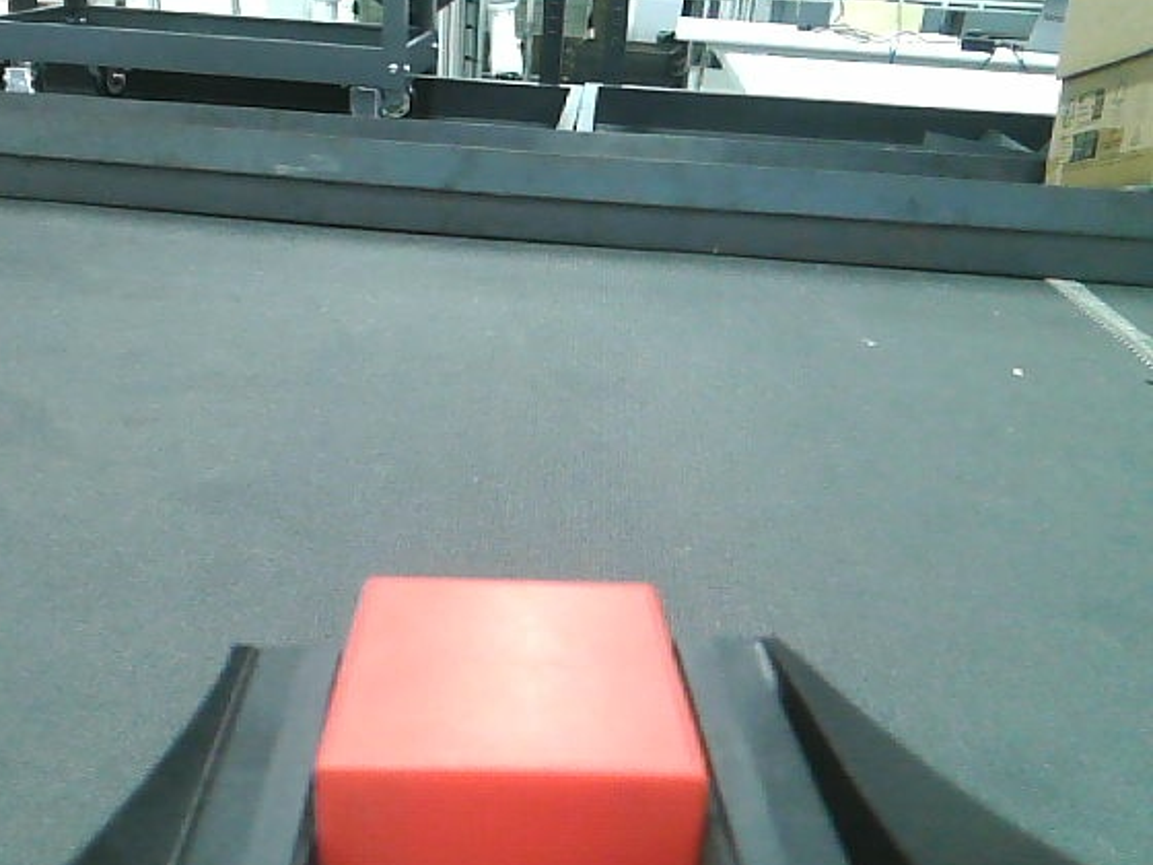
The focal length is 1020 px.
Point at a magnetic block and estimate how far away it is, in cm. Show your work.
Pixel: (513, 765)
Edges: (316, 769), (709, 769)
Apparent span = 709 - 316 = 393 px
Physical span ≈ 3.4 cm
Depth = focal length · physical span / apparent span = 1020 · 3.4 / 393 = 8.8 cm
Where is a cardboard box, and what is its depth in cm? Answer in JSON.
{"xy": [1102, 108], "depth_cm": 92.2}
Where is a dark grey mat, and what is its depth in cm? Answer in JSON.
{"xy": [456, 367], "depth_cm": 67.8}
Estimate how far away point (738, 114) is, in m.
1.741
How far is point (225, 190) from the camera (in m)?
0.933
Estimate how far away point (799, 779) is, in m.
0.091
